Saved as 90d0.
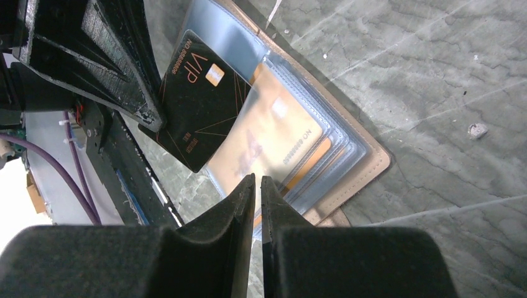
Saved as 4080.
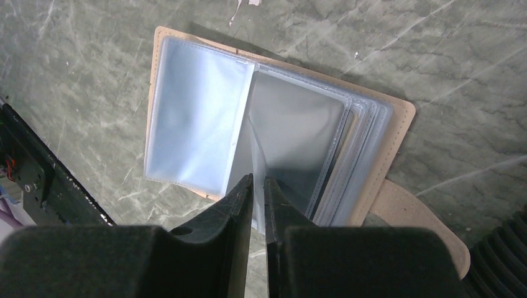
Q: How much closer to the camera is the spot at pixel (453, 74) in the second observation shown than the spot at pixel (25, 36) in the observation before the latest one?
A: 2.4 cm.
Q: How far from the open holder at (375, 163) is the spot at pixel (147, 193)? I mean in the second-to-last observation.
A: 25.9 cm.
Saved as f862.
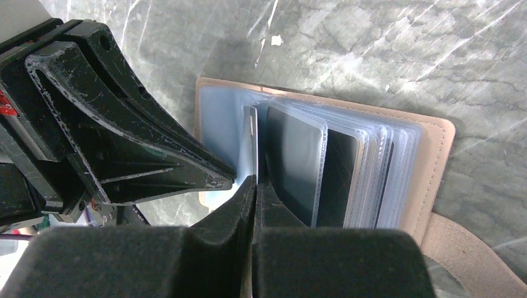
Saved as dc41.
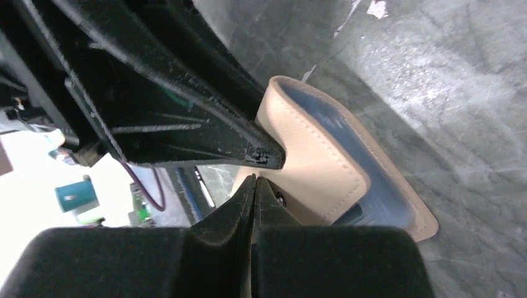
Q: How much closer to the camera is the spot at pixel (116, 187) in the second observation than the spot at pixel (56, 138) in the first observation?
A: 25.1 cm.
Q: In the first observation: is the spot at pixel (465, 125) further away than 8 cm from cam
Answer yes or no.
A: Yes.
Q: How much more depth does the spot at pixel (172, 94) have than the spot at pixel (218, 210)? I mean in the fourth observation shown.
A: 2.4 cm.
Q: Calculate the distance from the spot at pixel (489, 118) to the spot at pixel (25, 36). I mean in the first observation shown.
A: 22.5 cm.
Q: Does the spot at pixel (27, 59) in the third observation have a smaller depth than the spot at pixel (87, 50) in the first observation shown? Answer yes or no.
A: Yes.
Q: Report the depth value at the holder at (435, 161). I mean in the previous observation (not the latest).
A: 11.2 cm.
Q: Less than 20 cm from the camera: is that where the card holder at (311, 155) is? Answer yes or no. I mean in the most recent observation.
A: Yes.
